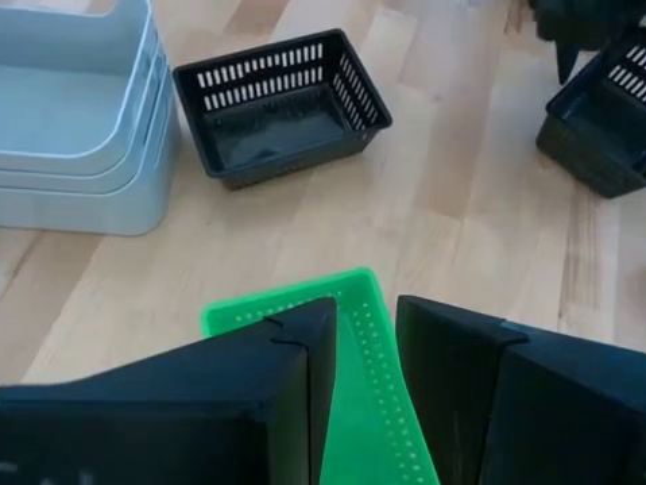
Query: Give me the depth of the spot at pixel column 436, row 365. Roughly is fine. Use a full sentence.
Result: The spot at pixel column 436, row 365 appears at a camera distance of 7 centimetres.
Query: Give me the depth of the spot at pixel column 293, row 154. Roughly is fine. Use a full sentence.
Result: The spot at pixel column 293, row 154 appears at a camera distance of 35 centimetres.
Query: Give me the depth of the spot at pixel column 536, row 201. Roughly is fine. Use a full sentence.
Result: The spot at pixel column 536, row 201 appears at a camera distance of 40 centimetres.
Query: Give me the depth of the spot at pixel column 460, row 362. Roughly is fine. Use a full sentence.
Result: The spot at pixel column 460, row 362 appears at a camera distance of 7 centimetres.
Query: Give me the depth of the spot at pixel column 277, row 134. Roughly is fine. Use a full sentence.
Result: The spot at pixel column 277, row 134 appears at a camera distance of 40 centimetres.
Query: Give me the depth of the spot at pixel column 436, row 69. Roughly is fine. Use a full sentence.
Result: The spot at pixel column 436, row 69 appears at a camera distance of 45 centimetres.
